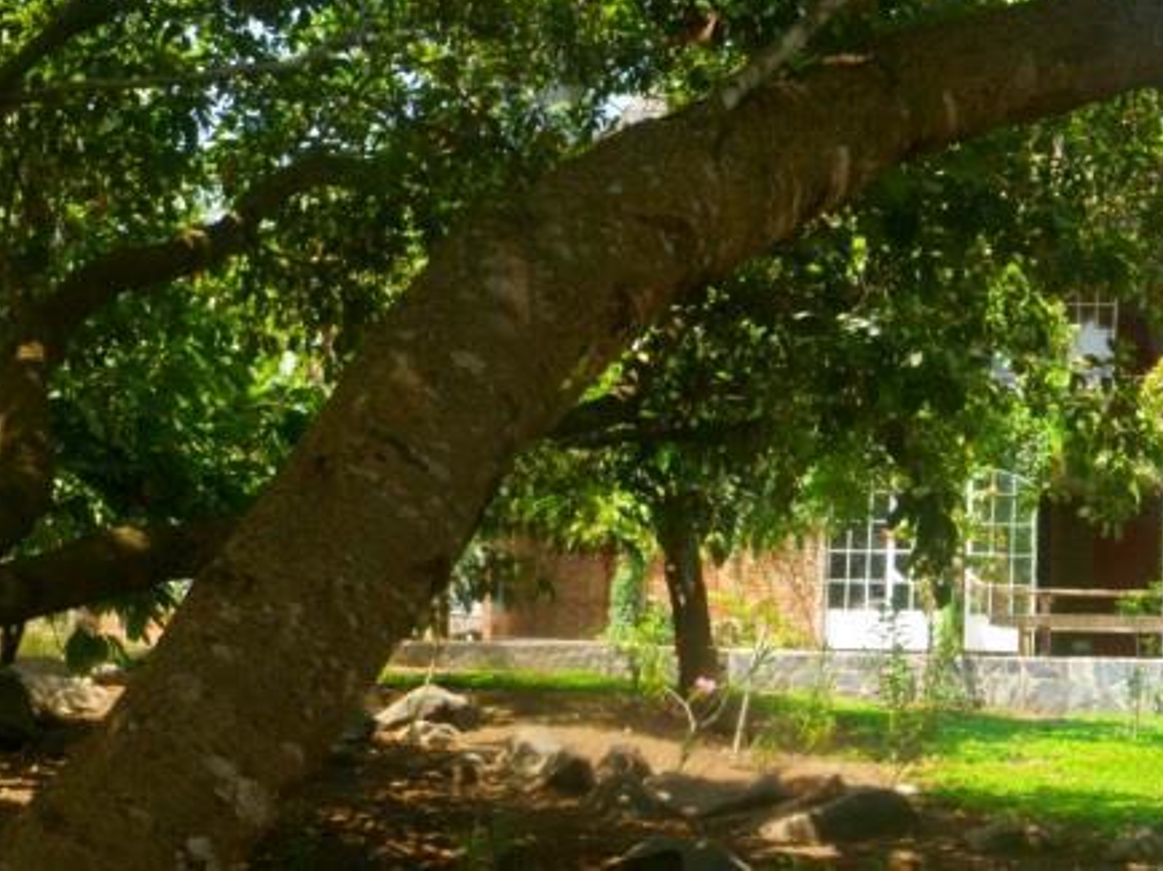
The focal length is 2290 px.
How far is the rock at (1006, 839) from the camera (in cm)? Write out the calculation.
Endpoints: (965, 837), (1049, 838)
Physical size ≈ 32.7 cm
Apparent size = √((1049 - 965)² + (838 - 837)²) = 84 px
Distance from the camera = focal length · physical size / apparent size = 2290 · 32.7 / 84 = 891.5 cm
